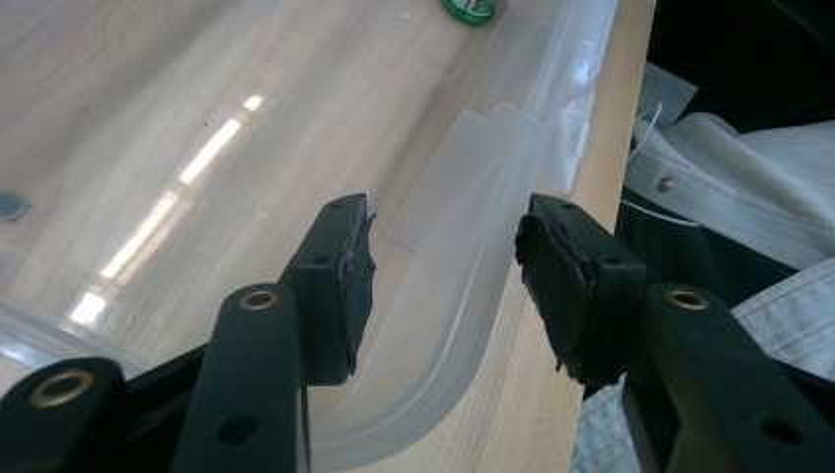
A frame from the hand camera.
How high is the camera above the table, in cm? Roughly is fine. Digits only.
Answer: 18
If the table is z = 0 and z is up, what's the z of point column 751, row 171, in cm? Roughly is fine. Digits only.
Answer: 4
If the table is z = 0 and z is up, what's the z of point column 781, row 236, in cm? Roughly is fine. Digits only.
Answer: 5
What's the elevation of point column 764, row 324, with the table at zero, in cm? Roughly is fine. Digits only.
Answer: 5
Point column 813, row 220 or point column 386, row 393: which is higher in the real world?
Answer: point column 813, row 220
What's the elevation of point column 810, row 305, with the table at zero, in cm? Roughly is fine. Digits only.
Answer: 6
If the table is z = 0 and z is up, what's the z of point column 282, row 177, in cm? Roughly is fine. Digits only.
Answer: 0
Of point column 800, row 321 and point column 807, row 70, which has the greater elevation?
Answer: point column 800, row 321
